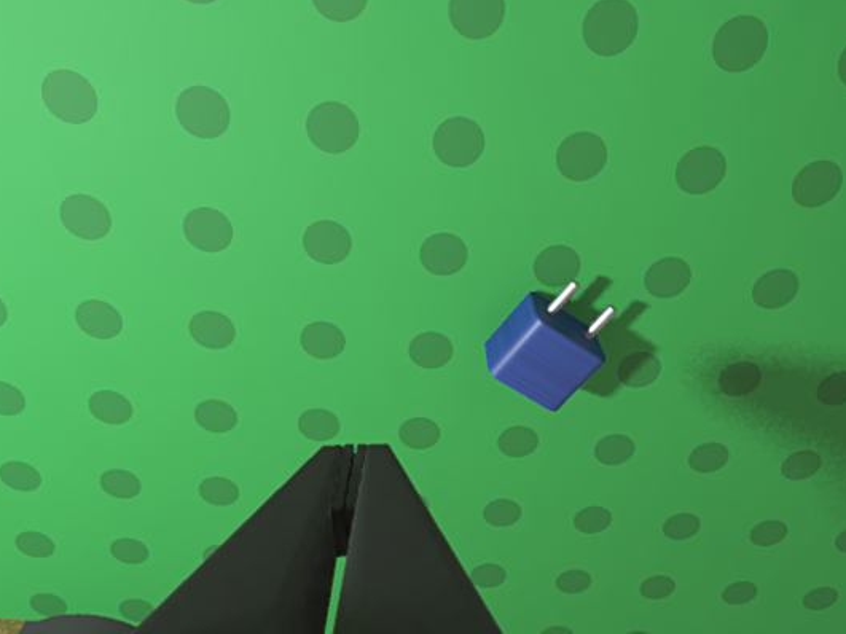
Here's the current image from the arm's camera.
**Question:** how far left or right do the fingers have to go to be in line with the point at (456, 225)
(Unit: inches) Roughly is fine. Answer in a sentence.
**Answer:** Lining my fingers up with the point at (456, 225) takes a sideways move of 1 inch right.

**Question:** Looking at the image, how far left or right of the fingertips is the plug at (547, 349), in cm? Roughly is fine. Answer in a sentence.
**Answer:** I need to move sideways to line up with the plug at (547, 349), and the move is 6 centimeters right.

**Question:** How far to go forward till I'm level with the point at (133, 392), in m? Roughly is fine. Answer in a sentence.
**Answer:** The point at (133, 392) lies ahead of the gripper tips, along the gripper axis, by 0.11 meters.

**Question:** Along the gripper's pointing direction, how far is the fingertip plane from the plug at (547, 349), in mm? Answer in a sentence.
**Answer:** Along the tool axis, the plug at (547, 349) sits beyond the tool tip by 84 millimeters.

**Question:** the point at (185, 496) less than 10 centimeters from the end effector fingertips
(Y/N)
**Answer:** N.

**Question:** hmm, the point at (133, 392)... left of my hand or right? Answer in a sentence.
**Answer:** With the gripper as reference, the point at (133, 392) sits to the left.

